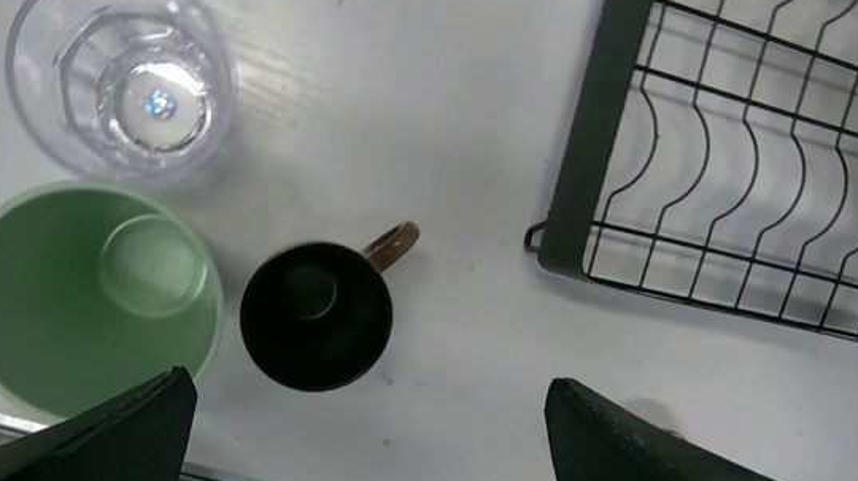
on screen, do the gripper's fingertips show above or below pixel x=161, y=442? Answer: above
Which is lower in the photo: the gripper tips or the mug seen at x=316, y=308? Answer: the gripper tips
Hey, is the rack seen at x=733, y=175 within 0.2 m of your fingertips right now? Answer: no
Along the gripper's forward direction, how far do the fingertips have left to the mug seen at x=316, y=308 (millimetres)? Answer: around 145 mm
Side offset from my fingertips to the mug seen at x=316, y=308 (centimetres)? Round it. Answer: left 4 cm
